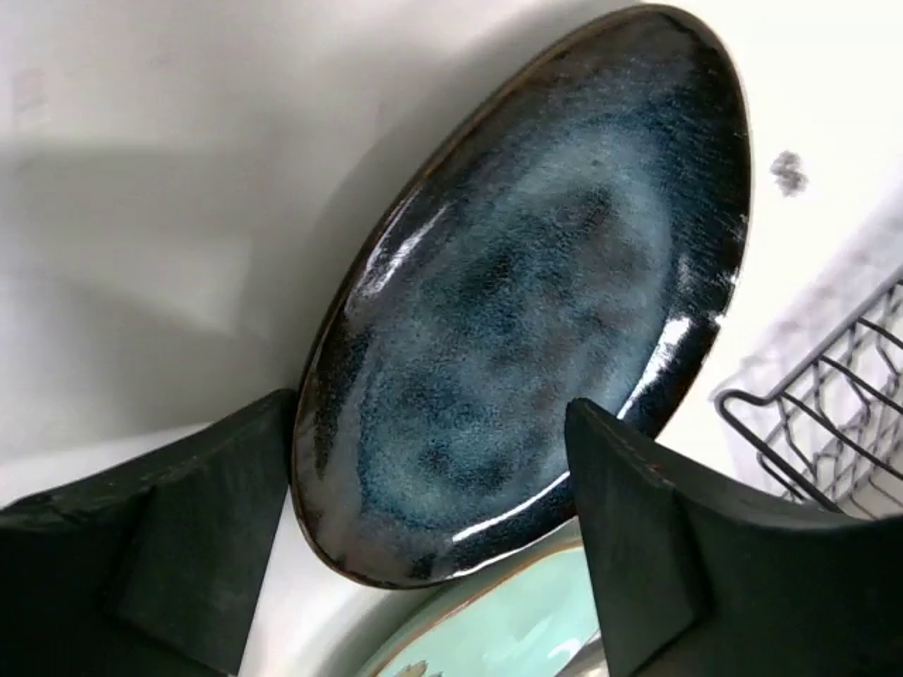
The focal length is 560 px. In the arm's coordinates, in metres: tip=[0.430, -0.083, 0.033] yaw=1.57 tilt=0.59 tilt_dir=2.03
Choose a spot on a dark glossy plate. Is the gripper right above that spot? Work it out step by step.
Dark glossy plate: at (553, 264)
Spot straight below the gripper: (407, 377)
Gap right in the image ~ 0.049 m
Gap up in the image ~ 0.024 m
Image right, in the arm's axes = (cos(yaw), sin(yaw)) = (cos(1.57), sin(1.57)) = (0.001, 1.000)
Image up, in the arm's axes = (-sin(yaw), cos(yaw)) = (-1.000, 0.001)
Move = gap right * image right + gap up * image up = 0.049 * (0.001, 1.000) + 0.024 * (-1.000, 0.001) = (-0.024, 0.049) m
Goal = tip + move = (0.430, -0.083) + (-0.024, 0.049) = (0.406, -0.034) m
Distance to move = sqrt((-0.024)**2 + 0.049**2) = 0.055 m
Lined up (within 0.02 m)? 0.055 >= 0.02, so no
